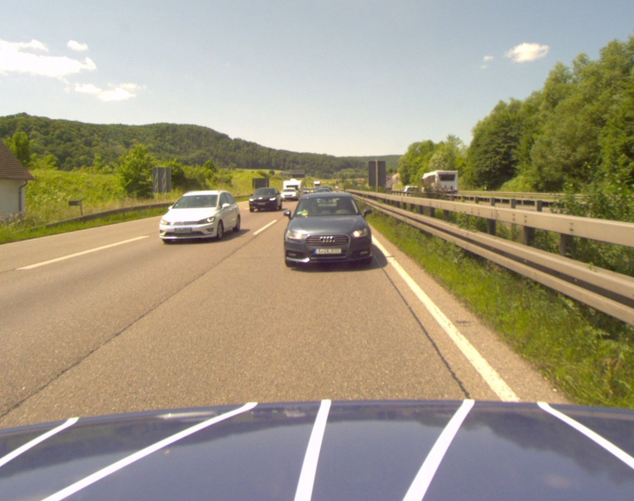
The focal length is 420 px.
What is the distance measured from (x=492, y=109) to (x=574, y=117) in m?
37.1

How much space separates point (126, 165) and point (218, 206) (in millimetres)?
29663

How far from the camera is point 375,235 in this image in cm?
1384

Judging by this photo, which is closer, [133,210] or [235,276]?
[235,276]

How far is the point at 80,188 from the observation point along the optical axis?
37357 mm

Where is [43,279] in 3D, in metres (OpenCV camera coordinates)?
(-5.48, 0.53, 8.80)

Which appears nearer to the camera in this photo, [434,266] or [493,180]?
[434,266]

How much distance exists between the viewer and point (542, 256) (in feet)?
16.9

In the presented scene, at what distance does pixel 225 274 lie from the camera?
8524 mm

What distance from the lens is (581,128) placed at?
120ft

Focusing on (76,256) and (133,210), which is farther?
(133,210)

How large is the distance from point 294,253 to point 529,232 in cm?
400

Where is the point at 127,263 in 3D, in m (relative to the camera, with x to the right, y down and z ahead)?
(-4.48, 0.26, 10.29)

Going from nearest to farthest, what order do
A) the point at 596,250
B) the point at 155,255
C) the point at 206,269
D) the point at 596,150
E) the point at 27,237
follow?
the point at 596,250 → the point at 206,269 → the point at 155,255 → the point at 27,237 → the point at 596,150

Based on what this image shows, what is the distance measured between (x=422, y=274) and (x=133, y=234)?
1361 cm

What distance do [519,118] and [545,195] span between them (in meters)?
23.7

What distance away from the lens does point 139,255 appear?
454 inches

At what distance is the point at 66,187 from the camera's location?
3669 centimetres

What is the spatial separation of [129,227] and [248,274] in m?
14.2

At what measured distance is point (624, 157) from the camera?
104 feet

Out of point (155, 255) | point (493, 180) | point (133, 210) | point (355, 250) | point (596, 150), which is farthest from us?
point (493, 180)

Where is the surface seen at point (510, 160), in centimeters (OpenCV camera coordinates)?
(2747, -1278, 5775)

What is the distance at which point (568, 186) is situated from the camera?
39.3 metres
